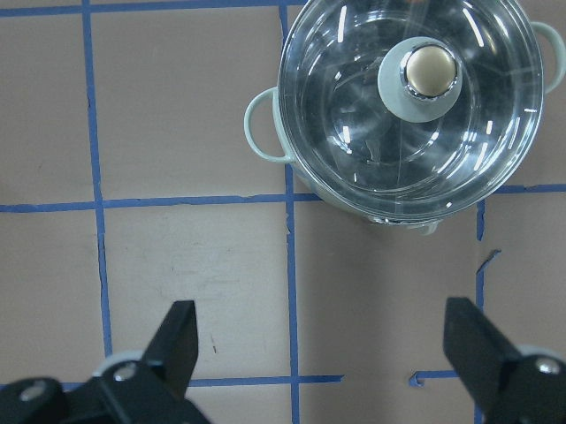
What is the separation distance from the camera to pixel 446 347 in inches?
5.66

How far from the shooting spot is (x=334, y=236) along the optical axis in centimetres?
51.5

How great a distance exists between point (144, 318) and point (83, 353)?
0.09 m

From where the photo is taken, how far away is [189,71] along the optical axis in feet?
1.64

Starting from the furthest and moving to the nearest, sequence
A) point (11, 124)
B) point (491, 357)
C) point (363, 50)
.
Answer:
point (11, 124)
point (363, 50)
point (491, 357)

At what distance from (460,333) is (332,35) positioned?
0.34m

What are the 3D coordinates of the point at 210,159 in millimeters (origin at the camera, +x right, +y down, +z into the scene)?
(-98, -63, 507)

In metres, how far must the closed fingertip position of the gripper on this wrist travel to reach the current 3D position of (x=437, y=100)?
0.23

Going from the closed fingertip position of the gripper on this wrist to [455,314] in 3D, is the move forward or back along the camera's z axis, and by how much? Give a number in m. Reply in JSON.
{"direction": "back", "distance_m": 0.024}

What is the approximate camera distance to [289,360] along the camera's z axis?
0.53 metres

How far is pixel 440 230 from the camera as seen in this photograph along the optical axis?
0.52 meters

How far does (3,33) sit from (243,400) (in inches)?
21.31

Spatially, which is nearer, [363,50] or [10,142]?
[363,50]

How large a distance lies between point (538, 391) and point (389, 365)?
0.47m

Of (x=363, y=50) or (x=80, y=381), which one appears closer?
(x=363, y=50)

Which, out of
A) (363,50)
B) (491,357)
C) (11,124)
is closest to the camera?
(491,357)

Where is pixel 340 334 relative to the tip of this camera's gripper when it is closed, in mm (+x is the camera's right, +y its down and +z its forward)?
(53, 118, 365)

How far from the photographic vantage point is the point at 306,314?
52.2 centimetres

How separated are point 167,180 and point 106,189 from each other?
2.99 inches

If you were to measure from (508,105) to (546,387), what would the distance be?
0.36 metres

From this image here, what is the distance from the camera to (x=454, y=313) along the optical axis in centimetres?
13.6

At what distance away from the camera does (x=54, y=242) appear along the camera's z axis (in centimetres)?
51.2

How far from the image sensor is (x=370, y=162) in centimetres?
44.5

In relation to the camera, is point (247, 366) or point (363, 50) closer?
point (363, 50)

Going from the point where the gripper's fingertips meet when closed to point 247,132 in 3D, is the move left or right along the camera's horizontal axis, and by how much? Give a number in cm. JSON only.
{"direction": "left", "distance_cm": 5.1}

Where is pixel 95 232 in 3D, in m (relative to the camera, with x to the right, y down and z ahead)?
(-0.241, 0.027, 0.511)

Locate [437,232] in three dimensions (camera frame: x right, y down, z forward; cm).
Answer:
(18.3, 2.8, 51.6)
